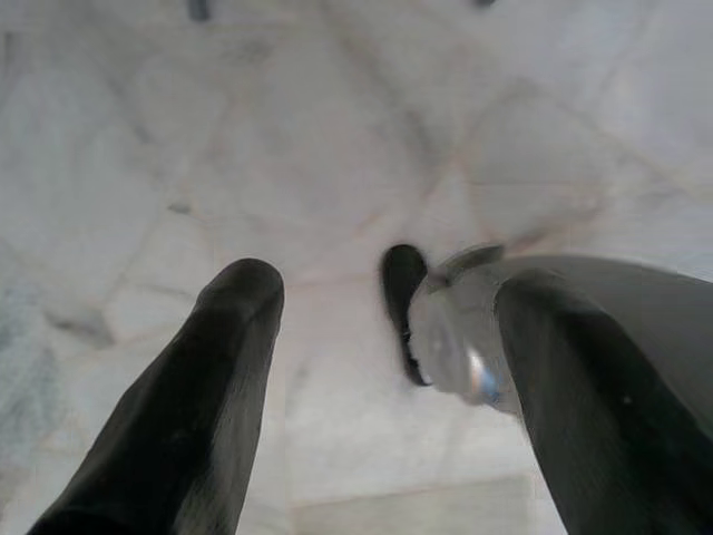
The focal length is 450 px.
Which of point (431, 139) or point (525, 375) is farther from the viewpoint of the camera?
point (431, 139)

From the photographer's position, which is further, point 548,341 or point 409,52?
point 409,52

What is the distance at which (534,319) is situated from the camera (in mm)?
86

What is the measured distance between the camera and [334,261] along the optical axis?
61.0 centimetres

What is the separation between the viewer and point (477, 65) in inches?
23.20

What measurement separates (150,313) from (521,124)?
570 mm

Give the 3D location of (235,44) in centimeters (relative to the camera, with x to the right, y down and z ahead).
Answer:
(-16.1, -30.6, 60.0)

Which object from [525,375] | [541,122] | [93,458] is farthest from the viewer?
[541,122]

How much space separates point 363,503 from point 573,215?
489mm

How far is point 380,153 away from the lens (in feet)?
1.97

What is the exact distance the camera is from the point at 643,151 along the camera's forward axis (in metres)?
0.59

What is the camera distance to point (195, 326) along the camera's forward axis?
2.81 inches

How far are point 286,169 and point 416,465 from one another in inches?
17.41

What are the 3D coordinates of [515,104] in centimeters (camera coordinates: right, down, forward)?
(21.3, -22.2, 59.1)

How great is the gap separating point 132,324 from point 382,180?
405mm

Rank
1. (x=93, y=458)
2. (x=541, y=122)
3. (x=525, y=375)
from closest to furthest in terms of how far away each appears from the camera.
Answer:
1. (x=93, y=458)
2. (x=525, y=375)
3. (x=541, y=122)

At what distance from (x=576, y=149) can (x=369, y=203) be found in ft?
0.94

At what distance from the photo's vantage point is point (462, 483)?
24.29 inches

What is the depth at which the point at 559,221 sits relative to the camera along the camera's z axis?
1.966 feet

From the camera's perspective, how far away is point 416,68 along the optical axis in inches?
23.33

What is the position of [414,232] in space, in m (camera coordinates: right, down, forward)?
(0.081, -0.052, 0.605)

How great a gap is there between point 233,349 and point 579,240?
62.5cm

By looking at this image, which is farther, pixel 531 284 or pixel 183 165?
pixel 183 165
